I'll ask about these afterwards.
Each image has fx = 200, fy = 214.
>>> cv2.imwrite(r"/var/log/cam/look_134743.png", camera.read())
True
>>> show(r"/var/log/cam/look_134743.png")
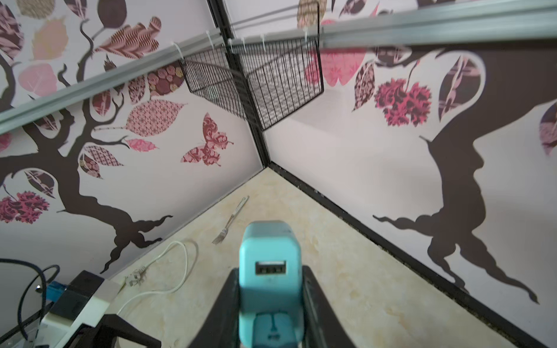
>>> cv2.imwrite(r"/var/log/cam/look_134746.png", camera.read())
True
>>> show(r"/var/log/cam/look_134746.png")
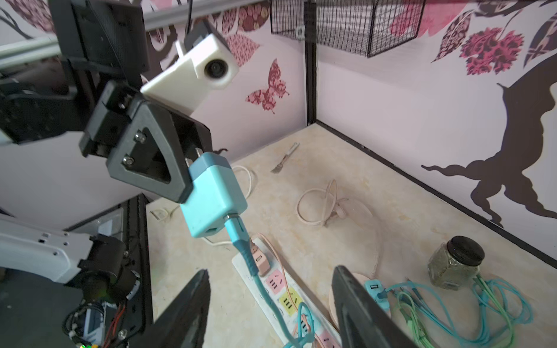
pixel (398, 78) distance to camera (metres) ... 0.536
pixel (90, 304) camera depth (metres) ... 0.434
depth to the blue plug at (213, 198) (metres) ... 0.132
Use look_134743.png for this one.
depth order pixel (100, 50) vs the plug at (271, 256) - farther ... pixel (100, 50)
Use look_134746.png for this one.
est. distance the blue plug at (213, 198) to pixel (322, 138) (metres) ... 0.692
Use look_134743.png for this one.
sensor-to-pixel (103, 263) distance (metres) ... 0.624
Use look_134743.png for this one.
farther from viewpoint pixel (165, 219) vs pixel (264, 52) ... pixel (165, 219)
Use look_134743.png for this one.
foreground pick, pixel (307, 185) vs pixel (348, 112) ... pixel (348, 112)
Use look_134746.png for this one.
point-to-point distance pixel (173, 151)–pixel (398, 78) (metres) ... 0.603
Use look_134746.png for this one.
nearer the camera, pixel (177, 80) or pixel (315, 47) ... pixel (177, 80)
